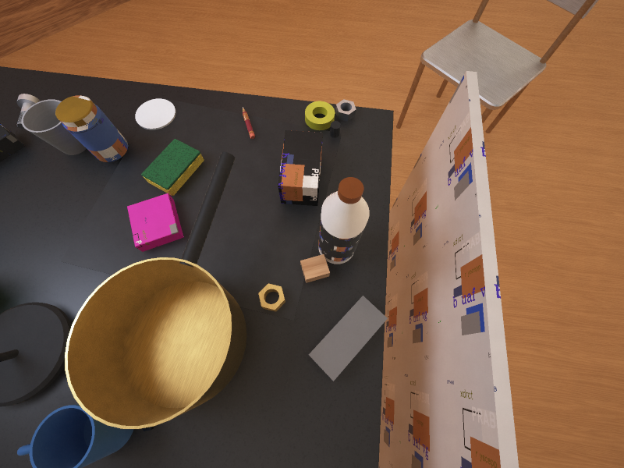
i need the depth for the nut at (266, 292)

19.4 inches

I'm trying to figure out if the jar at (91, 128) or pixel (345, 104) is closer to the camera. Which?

The jar at (91, 128)

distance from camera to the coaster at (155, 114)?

25.6 inches

